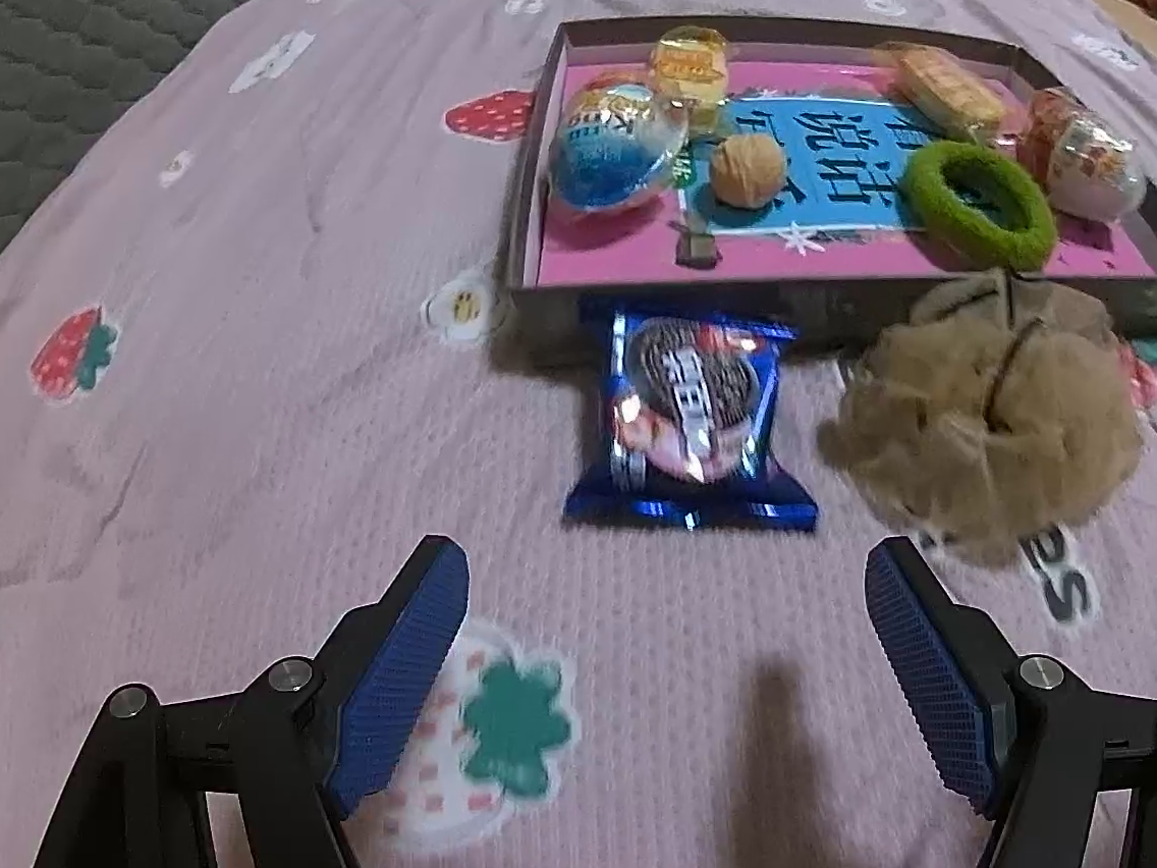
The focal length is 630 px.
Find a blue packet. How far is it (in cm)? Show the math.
Pixel: (691, 389)
Endpoints: (689, 528), (705, 314)
Size in the image = √((705 - 689)² + (528 - 314)²) = 215 px
True size ≈ 6.5 cm
Distance from the camera = focal length · true size / size in the image = 630 · 6.5 / 215 = 19.0 cm
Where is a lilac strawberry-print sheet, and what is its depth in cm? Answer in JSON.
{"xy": [237, 371], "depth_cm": 19.8}
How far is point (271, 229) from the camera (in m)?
0.250
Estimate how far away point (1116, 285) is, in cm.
20.3
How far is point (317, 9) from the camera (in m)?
0.441
